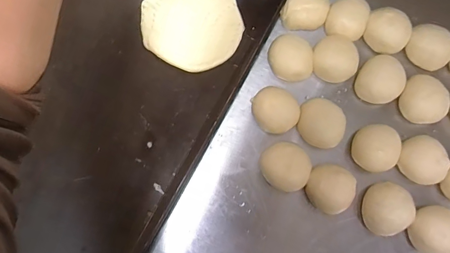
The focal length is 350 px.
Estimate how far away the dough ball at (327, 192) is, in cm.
44.8
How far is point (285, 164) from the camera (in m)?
0.439
